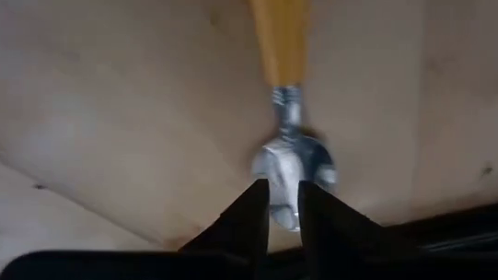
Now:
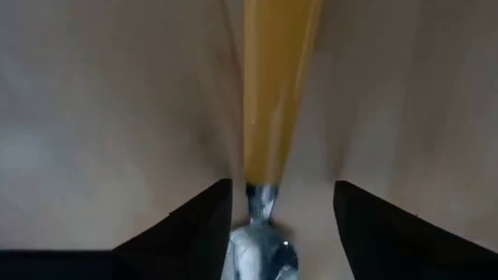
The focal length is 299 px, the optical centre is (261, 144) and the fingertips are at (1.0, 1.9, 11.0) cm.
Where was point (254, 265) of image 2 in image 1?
[294, 170]
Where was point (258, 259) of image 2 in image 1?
[297, 163]
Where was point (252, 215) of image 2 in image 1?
[281, 123]
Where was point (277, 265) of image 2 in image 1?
[315, 164]
